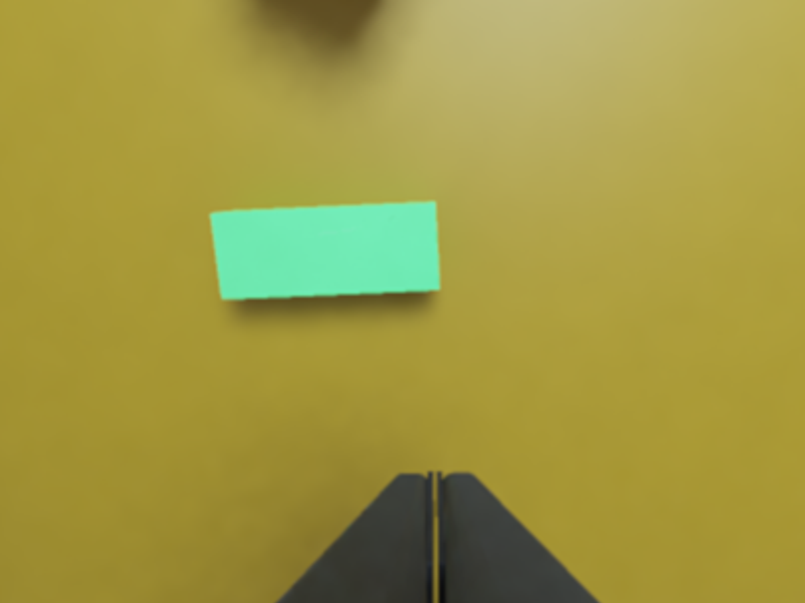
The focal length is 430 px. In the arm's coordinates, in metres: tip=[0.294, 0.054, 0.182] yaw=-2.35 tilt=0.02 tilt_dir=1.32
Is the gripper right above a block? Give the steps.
Block: pixel (326, 250)
Spot straight below the gripper: (437, 331)
Error right in the image ≈ -0.044 m
Error up in the image ≈ 0.041 m
Image right, in the arm's axes = (cos(yaw), sin(yaw)) = (cos(-2.35), sin(-2.35)) = (-0.703, -0.711)
Image up, in the arm's axes = (-sin(yaw), cos(yaw)) = (0.711, -0.703)
Move = error right · image right + error up · image up = -0.044 · (-0.703, -0.711) + 0.041 · (0.711, -0.703) = (0.060, 0.002) m
Goal = tip + move = (0.294, 0.054) + (0.060, 0.002) = (0.354, 0.056) m
Distance to move = √(0.060² + 0.002²) = 0.060 m
Lined up (within 0.02 m)? 0.060 ≥ 0.02, so no
